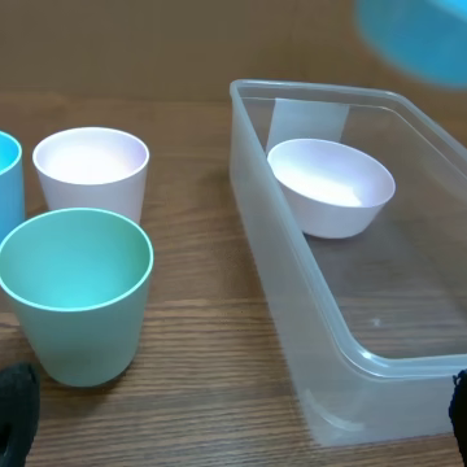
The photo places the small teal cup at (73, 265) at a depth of 0.26 m.
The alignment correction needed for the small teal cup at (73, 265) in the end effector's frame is 0.11 m to the left and 0.06 m down.
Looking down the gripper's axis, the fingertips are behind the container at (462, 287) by 0.22 m.
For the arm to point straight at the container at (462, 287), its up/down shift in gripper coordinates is 0.12 m down.
